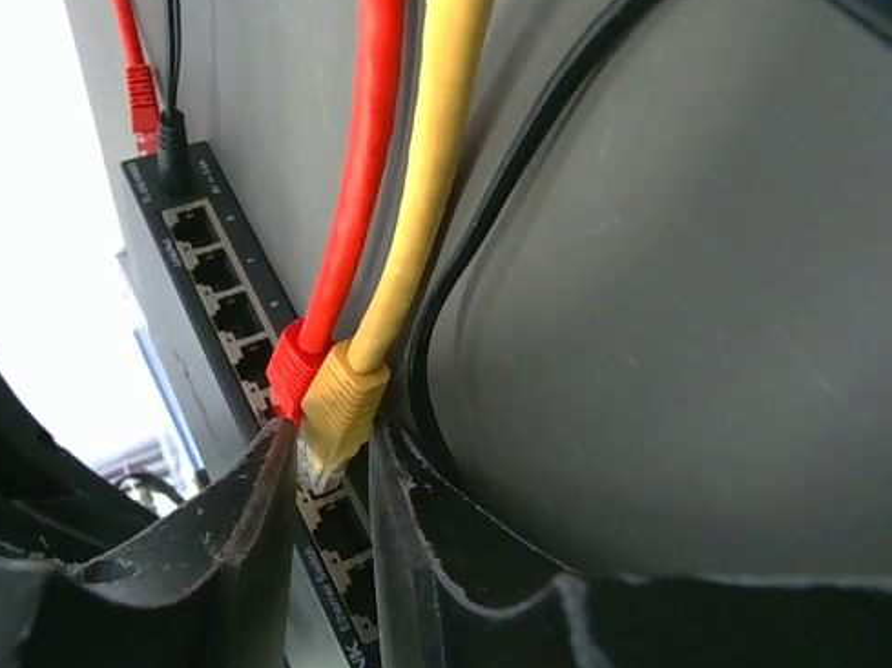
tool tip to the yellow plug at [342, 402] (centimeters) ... 1.5
